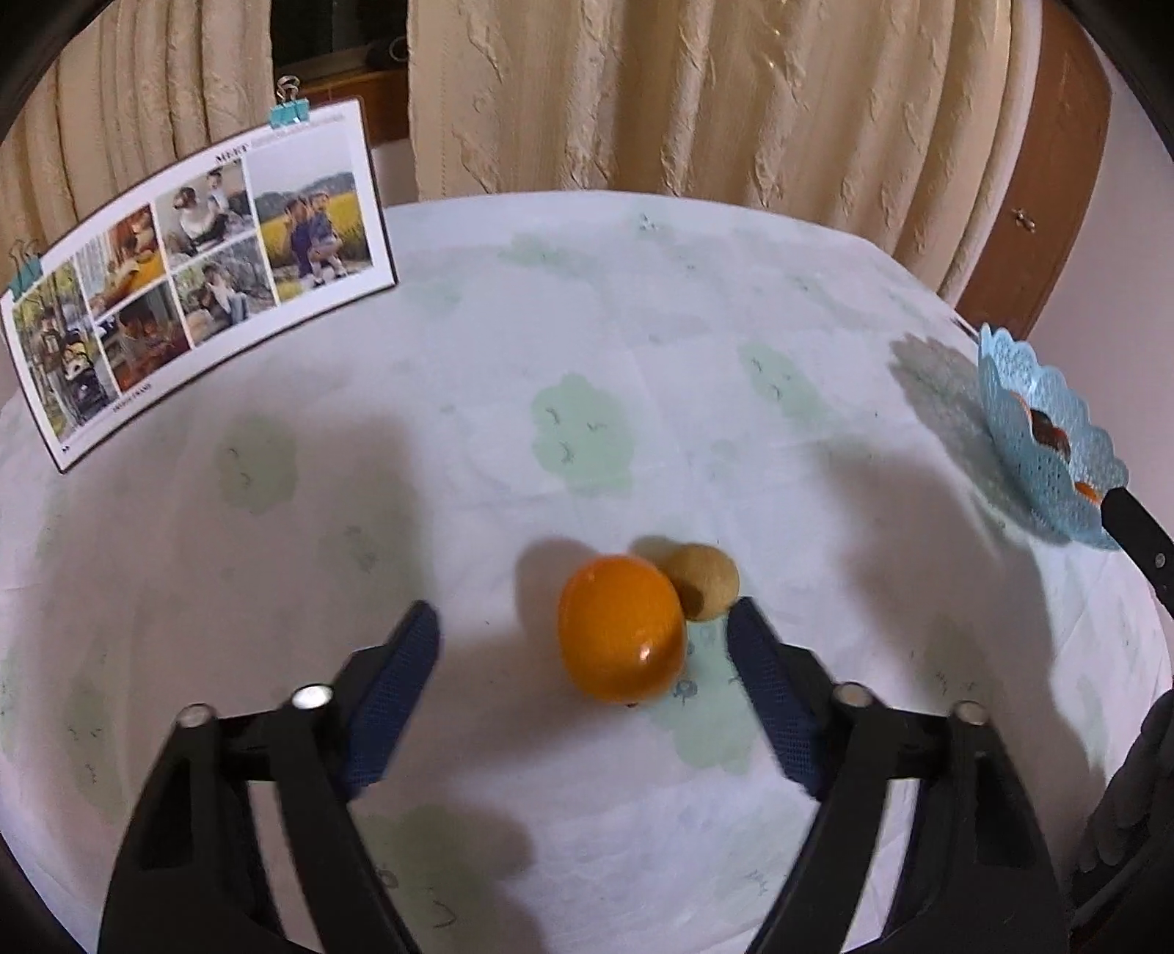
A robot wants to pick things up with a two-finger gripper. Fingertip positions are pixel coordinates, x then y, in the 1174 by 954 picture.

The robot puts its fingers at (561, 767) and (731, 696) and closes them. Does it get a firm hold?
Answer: No

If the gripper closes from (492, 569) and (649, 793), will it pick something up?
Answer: No

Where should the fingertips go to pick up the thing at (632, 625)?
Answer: [[526, 601], [708, 683]]

